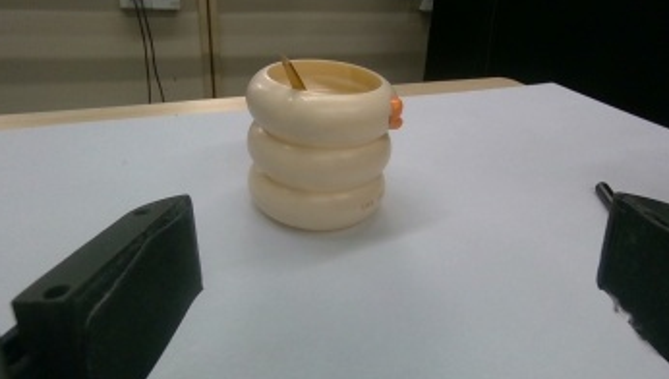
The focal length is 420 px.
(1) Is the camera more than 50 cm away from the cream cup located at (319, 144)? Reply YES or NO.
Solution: NO
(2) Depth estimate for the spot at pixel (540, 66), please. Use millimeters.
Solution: The depth is 1308 mm.
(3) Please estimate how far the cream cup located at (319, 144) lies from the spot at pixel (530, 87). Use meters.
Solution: Around 0.530 m, point to point.
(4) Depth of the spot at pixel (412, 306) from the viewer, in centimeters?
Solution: Maybe 24.3 cm.
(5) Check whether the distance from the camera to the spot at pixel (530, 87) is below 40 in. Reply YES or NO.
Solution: YES
